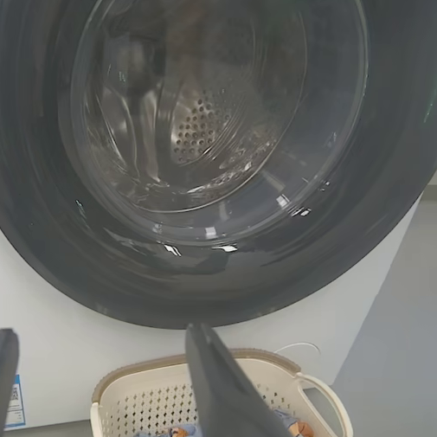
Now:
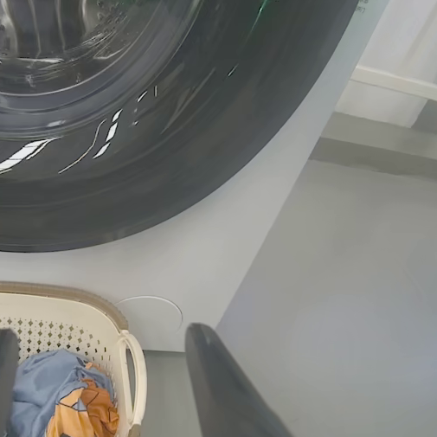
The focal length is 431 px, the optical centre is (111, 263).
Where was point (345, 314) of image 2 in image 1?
[421, 328]
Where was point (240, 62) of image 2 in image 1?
[379, 166]
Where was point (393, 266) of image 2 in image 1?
[436, 279]
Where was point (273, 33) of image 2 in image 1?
[401, 145]
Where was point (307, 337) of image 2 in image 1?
[401, 354]
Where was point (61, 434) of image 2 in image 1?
out of view
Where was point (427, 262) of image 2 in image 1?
out of view
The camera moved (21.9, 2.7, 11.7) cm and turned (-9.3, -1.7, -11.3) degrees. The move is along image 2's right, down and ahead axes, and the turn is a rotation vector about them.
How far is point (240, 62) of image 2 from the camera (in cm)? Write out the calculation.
Same point in image 1: (379, 166)
Lens distortion: small
Corrected for the turn = (379, 166) rotated by (9.3, 1.7, 11.3) degrees = (431, 147)
Shift in x = 431 - 240 = 191 px
Pixels from centre = 431 - 111 = 320 px
Depth = (focal length * move right - pixels from centre * move ahead) / shift = (431 * 21.9 - 320 * 11.7) / 191 = (9438.9 - 3744) / 191 = 5694.9 / 191 = 29.8 cm
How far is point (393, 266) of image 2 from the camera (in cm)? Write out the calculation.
Same point in image 1: (436, 279)
Lens distortion: too large to triangulate
Estimated depth ~ 86.9 cm
